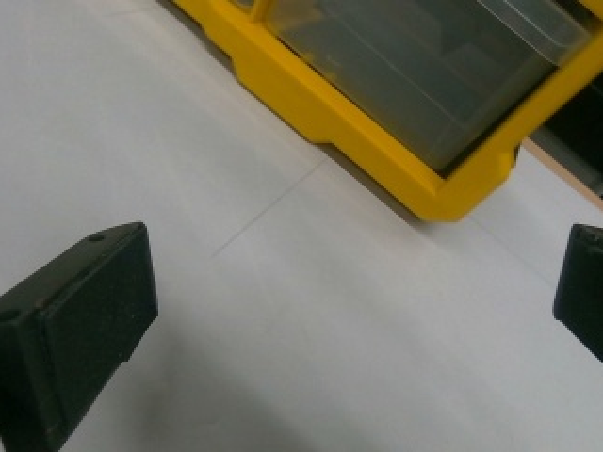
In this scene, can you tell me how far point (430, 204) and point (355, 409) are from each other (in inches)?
3.78

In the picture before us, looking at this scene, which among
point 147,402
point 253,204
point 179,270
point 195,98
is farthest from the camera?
point 195,98

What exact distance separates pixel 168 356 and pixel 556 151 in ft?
5.260

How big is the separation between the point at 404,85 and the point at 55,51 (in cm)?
14.4

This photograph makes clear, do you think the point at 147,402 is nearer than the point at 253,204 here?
Yes

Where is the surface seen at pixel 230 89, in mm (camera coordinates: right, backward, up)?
(-35, -203, 67)

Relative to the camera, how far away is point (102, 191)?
13.9 cm

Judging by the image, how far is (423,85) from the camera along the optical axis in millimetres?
172

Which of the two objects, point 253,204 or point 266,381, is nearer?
point 266,381

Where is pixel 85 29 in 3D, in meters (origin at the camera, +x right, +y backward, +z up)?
(-0.094, -0.182, 0.086)

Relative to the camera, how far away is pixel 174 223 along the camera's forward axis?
14.4 cm

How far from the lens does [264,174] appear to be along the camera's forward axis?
6.98 inches

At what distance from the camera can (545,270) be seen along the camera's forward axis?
0.757 ft

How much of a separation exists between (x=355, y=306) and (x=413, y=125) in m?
0.086

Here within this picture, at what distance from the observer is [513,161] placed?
164 millimetres

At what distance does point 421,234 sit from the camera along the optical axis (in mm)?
199

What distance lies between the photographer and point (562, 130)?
1.369m
